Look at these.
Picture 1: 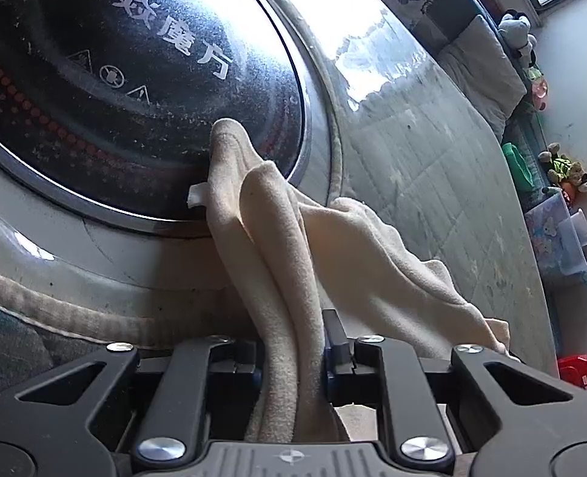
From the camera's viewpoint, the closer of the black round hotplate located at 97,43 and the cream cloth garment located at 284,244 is the cream cloth garment.
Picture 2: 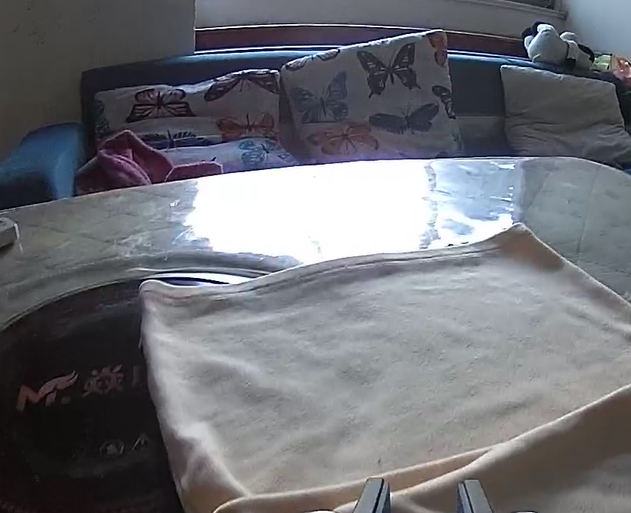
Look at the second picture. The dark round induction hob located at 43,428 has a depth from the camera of 25 centimeters.
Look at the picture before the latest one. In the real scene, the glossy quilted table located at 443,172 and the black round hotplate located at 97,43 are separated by 35 centimeters, point to point.
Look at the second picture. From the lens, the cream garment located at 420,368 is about 28 centimeters away.
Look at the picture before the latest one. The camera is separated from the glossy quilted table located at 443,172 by 43 centimeters.
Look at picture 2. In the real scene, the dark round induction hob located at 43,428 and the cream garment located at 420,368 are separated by 20 centimeters, point to point.
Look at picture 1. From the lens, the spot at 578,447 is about 6 centimeters away.
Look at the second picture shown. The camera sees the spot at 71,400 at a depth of 27 centimeters.
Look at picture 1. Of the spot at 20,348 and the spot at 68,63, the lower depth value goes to the spot at 20,348.
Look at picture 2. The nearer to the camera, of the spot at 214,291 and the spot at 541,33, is the spot at 214,291.
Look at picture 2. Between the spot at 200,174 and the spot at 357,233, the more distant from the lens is the spot at 200,174.
